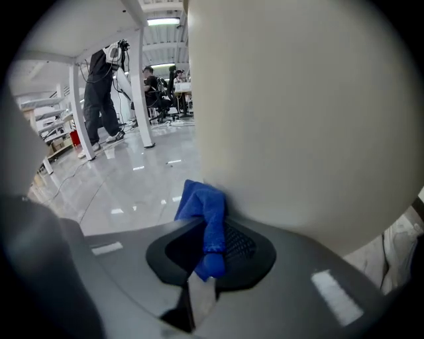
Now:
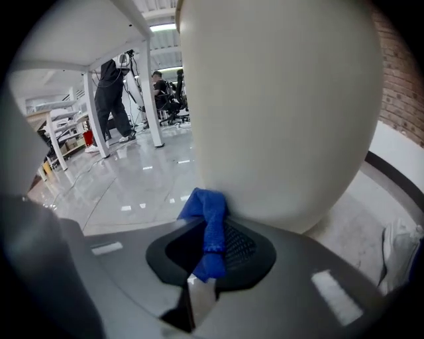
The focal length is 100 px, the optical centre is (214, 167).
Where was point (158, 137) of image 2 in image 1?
[148, 136]
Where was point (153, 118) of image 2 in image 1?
[143, 116]
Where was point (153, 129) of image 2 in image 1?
[142, 128]
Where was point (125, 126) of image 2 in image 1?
[113, 124]
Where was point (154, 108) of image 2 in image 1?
[144, 106]
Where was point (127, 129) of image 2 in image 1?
[115, 128]
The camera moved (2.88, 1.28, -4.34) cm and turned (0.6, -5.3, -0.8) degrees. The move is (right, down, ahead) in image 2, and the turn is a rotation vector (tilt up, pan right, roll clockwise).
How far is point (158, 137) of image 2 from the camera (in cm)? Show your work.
In image 1: (148, 136)
Lens distortion: too large to triangulate
Estimated depth ≈ 55.5 cm
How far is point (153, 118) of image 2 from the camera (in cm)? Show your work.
In image 1: (143, 116)
Lens distortion: too large to triangulate
Estimated depth ≈ 49.4 cm
